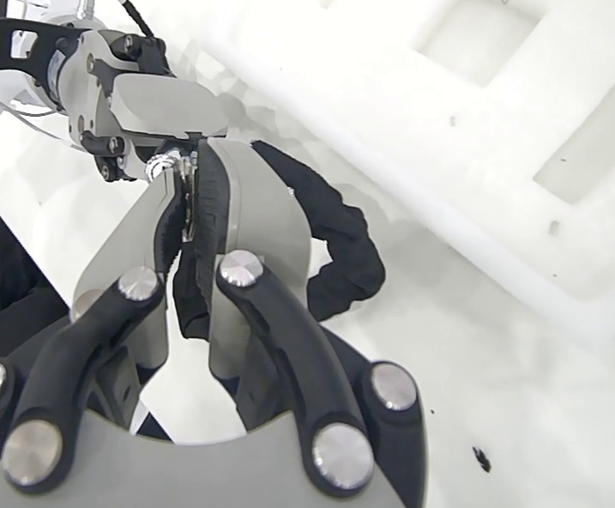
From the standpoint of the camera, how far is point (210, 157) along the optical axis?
11.0 cm

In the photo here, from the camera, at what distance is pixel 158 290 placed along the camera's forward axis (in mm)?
84

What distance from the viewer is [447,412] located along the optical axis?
12.02 inches

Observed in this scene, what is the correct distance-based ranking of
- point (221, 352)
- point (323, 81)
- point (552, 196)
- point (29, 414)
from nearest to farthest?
point (29, 414)
point (221, 352)
point (552, 196)
point (323, 81)

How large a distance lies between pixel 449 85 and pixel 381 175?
64 millimetres

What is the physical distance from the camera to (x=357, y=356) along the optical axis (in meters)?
0.086

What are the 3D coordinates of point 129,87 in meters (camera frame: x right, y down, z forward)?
(-0.083, -0.076, 0.170)

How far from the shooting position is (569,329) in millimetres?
234

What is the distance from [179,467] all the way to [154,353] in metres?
0.032

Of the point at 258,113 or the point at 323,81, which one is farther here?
the point at 258,113

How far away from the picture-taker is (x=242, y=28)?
0.279 m

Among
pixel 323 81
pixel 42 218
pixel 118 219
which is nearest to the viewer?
pixel 323 81

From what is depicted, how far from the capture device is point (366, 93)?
0.259 meters

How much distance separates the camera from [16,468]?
5.4cm

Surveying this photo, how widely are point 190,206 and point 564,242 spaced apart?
7.77 inches

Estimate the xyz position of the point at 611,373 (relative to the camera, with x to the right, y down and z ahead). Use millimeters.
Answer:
(162, 64, 269)

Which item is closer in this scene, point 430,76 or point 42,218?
point 430,76

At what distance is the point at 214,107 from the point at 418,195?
0.129m

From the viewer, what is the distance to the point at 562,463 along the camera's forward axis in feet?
0.931

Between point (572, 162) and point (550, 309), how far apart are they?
0.243 feet

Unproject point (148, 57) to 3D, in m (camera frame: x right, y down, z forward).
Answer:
(-0.082, -0.101, 0.191)

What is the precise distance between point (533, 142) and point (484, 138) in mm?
23

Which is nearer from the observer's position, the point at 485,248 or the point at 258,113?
the point at 485,248
